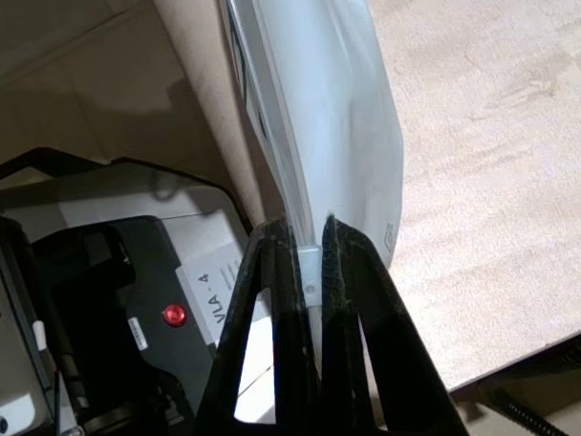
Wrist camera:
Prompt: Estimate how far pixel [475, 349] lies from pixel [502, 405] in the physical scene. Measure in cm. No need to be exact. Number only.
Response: 78

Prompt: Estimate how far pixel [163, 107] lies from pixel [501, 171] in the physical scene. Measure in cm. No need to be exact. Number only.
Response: 95

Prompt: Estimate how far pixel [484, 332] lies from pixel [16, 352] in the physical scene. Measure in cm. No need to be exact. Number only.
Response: 28

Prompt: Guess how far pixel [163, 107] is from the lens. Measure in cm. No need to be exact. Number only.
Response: 111

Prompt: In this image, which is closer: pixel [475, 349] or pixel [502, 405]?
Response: pixel [475, 349]

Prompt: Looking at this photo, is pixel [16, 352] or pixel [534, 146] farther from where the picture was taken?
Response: pixel [16, 352]

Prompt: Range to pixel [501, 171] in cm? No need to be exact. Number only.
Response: 23

